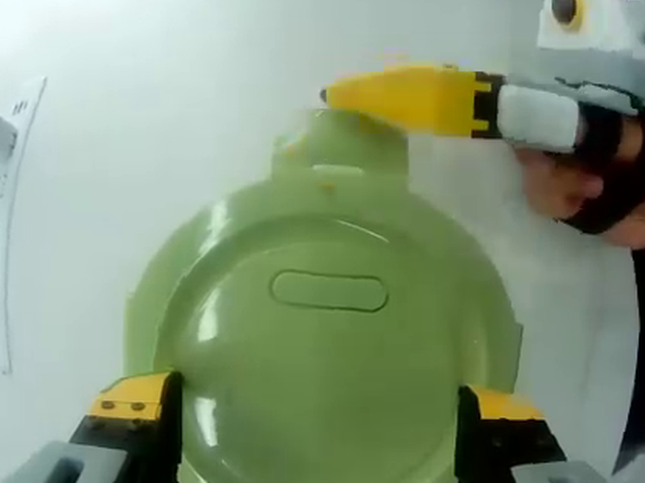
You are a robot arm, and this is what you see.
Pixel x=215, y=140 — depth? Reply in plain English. Depth: 20.3 centimeters.
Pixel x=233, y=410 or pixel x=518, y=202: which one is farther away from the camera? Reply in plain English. Pixel x=518, y=202 is more distant.
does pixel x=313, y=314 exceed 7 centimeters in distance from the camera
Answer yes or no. Yes
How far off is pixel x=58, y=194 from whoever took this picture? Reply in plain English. Roughly 19.7 centimeters.
